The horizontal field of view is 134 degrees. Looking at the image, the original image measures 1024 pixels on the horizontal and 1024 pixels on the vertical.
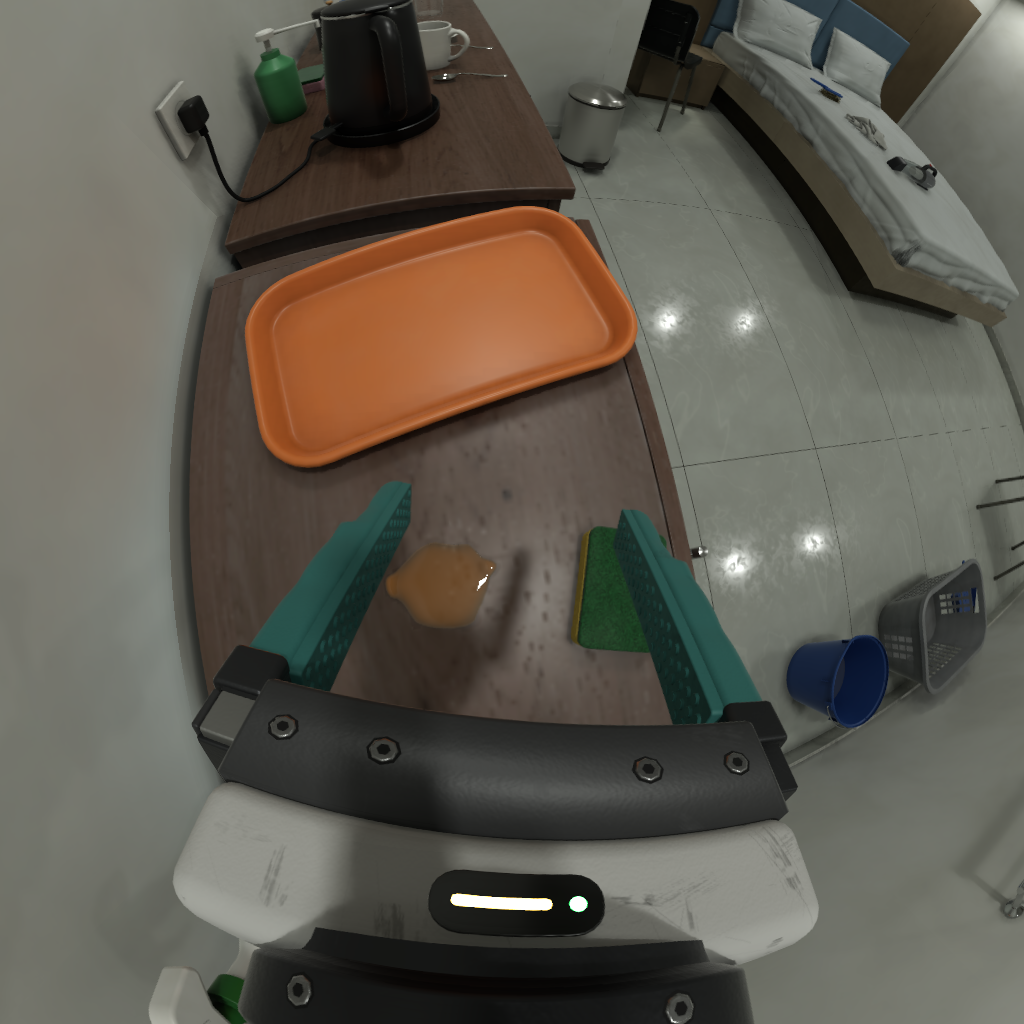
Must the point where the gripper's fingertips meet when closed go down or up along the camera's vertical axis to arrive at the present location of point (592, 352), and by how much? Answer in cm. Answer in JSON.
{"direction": "up", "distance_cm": 15.4}

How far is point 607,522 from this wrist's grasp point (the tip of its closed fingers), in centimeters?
21.4

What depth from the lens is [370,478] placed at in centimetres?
35.8

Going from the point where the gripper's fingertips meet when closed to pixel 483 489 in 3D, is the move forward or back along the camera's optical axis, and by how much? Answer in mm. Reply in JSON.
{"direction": "forward", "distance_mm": 195}

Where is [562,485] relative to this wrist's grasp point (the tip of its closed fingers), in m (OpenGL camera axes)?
(0.042, 0.024, -0.201)

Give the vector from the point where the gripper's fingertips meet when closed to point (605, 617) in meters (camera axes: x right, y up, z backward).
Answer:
(0.070, -0.079, -0.151)

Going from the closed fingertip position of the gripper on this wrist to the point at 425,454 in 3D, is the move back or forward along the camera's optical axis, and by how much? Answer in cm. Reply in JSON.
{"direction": "forward", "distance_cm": 19.7}

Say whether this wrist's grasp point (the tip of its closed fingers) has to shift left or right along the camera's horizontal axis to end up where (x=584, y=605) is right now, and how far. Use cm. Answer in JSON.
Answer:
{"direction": "right", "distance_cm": 5.3}

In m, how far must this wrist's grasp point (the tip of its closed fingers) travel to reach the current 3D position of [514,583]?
0.19

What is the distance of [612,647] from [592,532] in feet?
0.29

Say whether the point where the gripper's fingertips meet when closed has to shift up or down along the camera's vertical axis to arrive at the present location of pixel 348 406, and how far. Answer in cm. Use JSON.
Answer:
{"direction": "up", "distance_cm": 9.6}

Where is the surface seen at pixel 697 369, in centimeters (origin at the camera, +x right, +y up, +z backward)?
(63.0, 48.4, -133.6)

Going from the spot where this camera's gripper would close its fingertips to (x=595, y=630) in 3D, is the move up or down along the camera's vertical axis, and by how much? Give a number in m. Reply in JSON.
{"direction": "down", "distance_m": 0.088}

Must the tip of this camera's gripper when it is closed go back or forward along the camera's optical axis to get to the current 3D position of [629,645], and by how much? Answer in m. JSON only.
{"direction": "forward", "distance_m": 0.148}

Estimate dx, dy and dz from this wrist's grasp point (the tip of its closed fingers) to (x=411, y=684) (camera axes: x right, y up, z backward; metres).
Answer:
(-0.083, -0.139, -0.161)

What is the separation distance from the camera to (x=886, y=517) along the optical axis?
1306mm

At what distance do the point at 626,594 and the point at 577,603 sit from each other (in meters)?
0.04

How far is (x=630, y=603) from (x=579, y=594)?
0.134ft

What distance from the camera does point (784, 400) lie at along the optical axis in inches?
53.13

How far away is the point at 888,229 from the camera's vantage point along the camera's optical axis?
1073 millimetres
